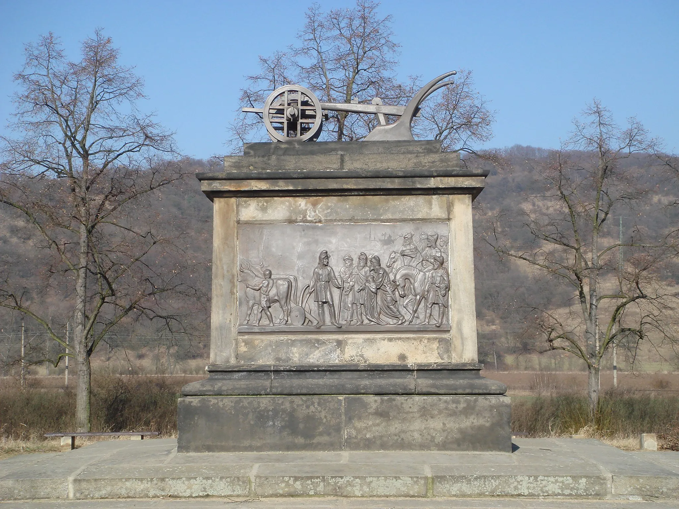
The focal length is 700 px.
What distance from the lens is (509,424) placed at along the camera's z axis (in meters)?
8.72

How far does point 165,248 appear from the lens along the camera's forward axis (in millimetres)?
20172

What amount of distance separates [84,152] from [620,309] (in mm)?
15821

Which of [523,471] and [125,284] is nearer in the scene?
[523,471]

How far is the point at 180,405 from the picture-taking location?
880cm

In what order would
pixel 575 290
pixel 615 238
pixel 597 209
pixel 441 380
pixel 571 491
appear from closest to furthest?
pixel 571 491 → pixel 441 380 → pixel 597 209 → pixel 575 290 → pixel 615 238

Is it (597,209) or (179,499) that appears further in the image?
(597,209)

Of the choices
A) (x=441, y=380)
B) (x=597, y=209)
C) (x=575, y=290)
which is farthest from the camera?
(x=575, y=290)

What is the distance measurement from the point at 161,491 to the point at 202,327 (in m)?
28.0

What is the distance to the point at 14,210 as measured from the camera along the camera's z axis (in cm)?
2316

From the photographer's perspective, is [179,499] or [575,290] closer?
[179,499]

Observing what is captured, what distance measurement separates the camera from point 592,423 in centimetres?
1708

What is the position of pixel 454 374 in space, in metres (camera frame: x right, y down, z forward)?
(1.48, 1.54, 9.05)

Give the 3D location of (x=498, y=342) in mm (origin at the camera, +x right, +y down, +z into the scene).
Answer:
(9696, 5380, 42969)

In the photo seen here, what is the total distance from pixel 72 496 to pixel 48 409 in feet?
50.0

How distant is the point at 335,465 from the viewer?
7863 millimetres

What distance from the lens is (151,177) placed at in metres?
20.5

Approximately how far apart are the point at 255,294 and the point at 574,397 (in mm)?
15672

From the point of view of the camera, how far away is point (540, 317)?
21.2 meters

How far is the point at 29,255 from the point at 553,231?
2908cm

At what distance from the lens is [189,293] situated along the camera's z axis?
67.6ft

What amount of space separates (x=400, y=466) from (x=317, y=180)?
382 centimetres

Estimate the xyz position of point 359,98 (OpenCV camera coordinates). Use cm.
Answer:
(68, -526, 2370)
